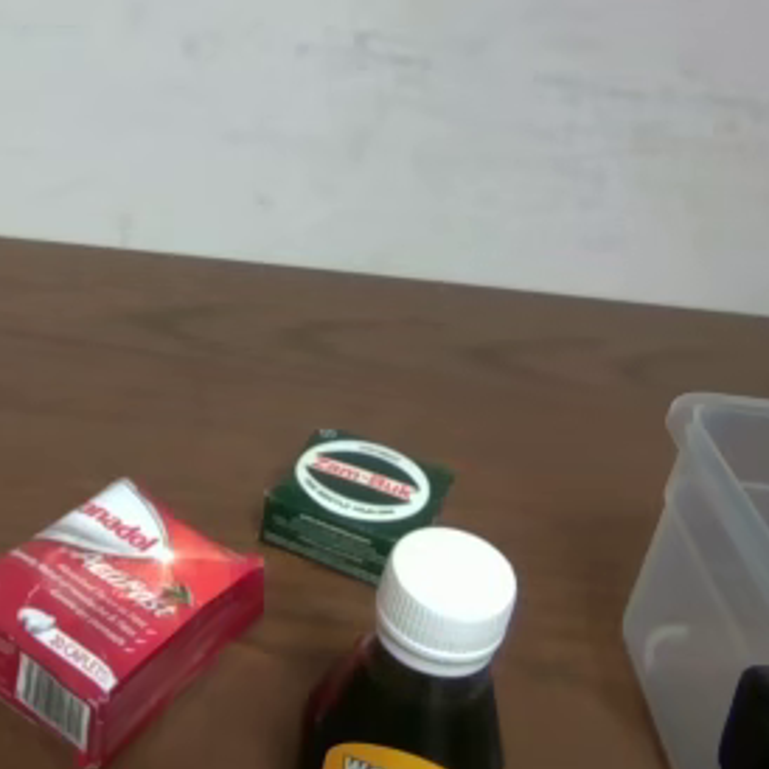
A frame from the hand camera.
The red box @ (85, 624) is approximately 81 millimeters in width.
The white cap sits 204 millimeters from the camera.
A grasp on the white cap requires a jaw opening of about 28 millimeters.
